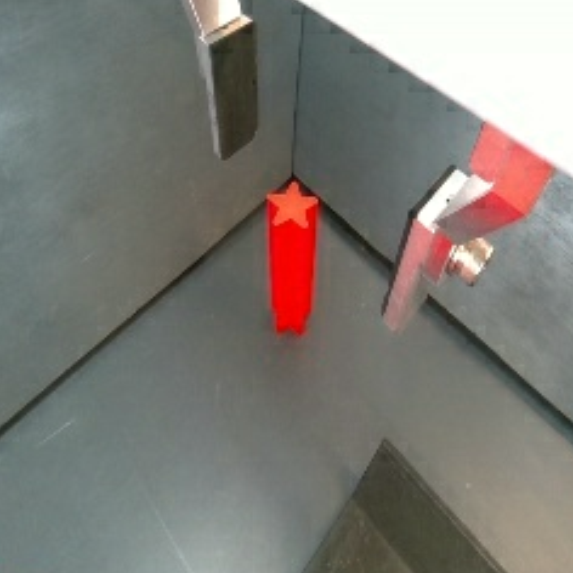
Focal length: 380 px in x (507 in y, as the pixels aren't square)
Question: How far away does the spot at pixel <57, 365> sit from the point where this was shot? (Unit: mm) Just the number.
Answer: 301

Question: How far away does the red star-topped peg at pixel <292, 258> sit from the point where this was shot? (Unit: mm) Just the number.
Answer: 272

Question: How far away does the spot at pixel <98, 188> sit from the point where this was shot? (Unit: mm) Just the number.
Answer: 312

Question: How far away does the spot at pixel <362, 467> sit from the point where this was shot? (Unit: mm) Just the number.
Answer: 279

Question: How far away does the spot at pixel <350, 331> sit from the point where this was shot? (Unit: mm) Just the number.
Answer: 333

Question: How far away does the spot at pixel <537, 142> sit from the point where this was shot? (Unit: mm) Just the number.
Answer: 65

